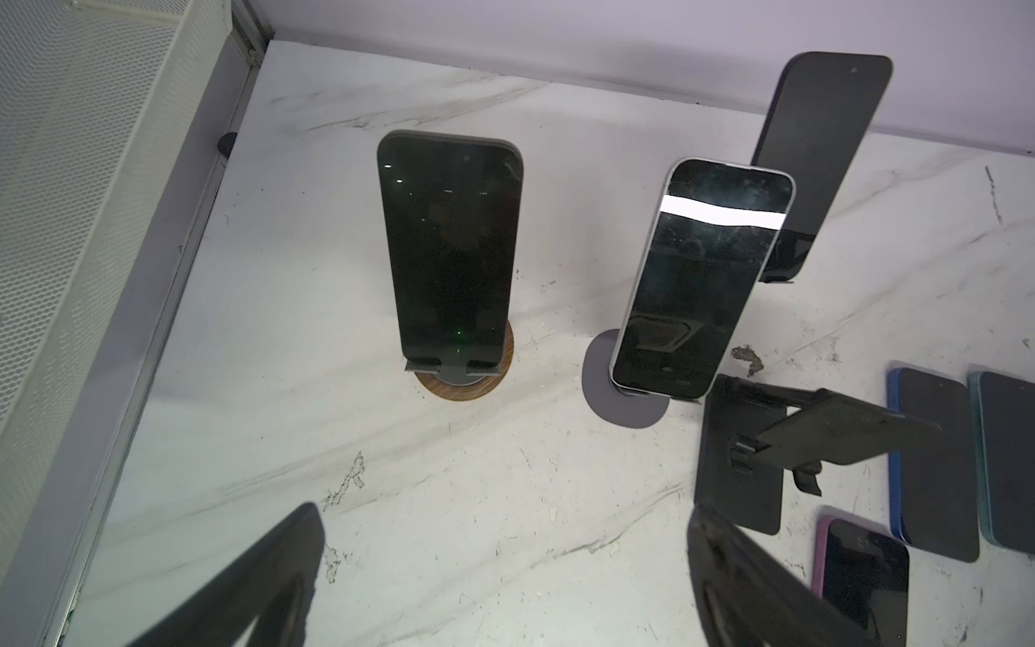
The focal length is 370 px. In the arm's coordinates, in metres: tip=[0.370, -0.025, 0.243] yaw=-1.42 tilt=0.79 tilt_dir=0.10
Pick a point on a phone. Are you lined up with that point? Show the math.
Phone: pixel (448, 246)
Going straight down, the gripper lands at: (490, 475)
Offset right in the image: about -0.026 m
Offset up in the image: about 0.120 m
Image right, in the arm's axes = (cos(yaw), sin(yaw)) = (cos(-1.42), sin(-1.42)) = (0.150, -0.989)
Image up, in the arm's axes = (-sin(yaw), cos(yaw)) = (0.989, 0.150)
Move = offset right * image right + offset up * image up = -0.026 * (0.150, -0.989) + 0.120 * (0.989, 0.150) = (0.115, 0.044) m
New position = tip + move = (0.370, -0.025) + (0.115, 0.044) = (0.485, 0.019) m
Distance to move = sqrt(0.115^2 + 0.044^2) = 0.123 m
Lined up (within 0.02 m)? 0.123 >= 0.02, so no
